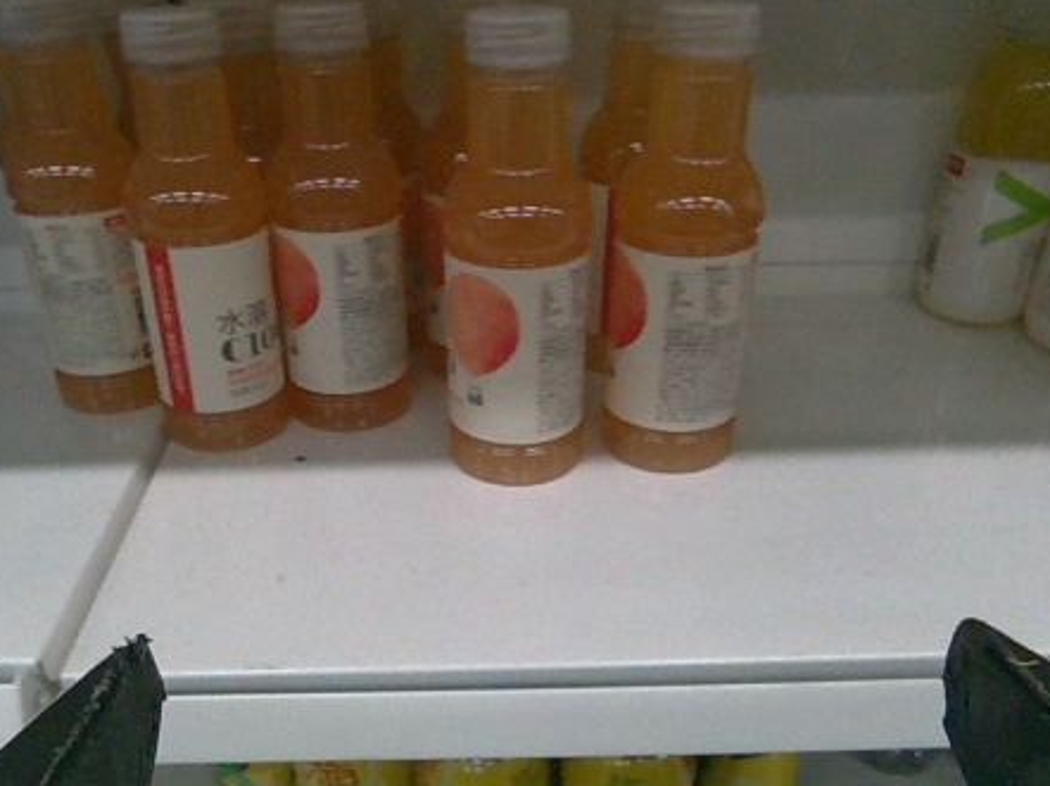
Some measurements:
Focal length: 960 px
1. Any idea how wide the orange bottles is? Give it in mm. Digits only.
58
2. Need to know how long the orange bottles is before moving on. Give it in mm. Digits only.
196
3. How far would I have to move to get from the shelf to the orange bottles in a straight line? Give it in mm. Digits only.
131
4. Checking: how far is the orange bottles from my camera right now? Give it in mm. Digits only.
382
